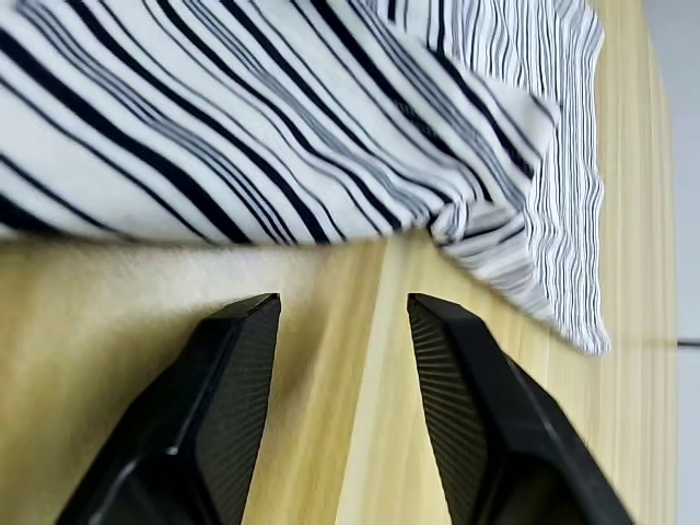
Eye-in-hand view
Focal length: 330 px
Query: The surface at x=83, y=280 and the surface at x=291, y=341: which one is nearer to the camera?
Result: The surface at x=83, y=280
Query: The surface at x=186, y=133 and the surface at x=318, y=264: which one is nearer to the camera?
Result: The surface at x=186, y=133
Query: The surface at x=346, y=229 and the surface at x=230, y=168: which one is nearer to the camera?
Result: The surface at x=230, y=168
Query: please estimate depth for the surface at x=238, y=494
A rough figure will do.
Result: About 68 mm
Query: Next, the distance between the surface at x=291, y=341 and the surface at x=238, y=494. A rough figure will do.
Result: About 47 mm
